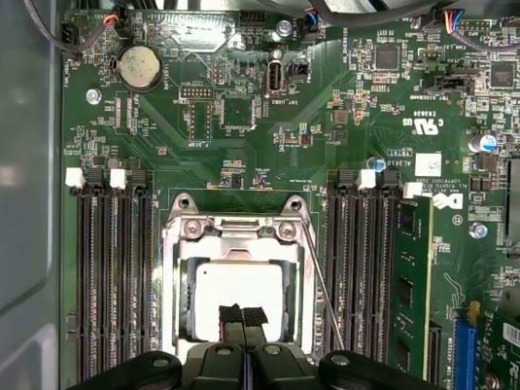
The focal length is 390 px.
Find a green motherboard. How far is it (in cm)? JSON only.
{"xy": [391, 127], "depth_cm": 19.2}
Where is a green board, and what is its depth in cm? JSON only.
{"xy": [208, 137], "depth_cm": 19.3}
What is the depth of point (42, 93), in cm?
17.8
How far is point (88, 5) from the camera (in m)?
0.20
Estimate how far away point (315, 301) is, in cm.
19.3
